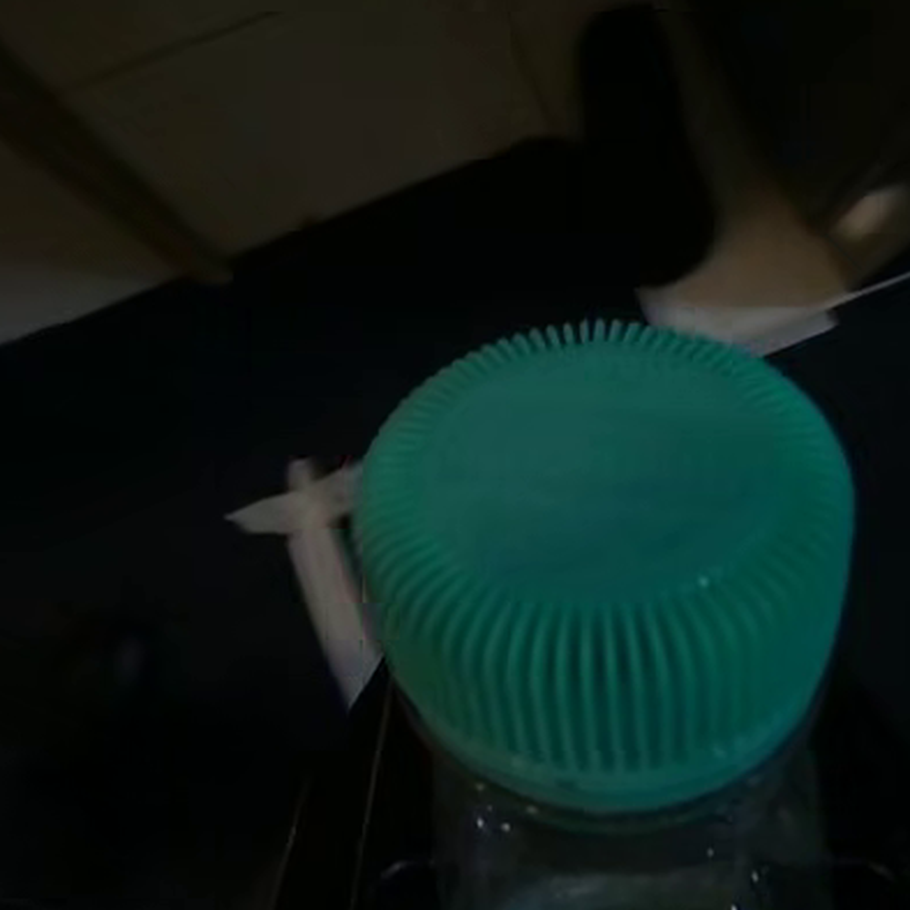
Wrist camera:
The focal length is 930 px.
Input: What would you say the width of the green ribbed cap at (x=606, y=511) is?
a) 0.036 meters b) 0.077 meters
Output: a)
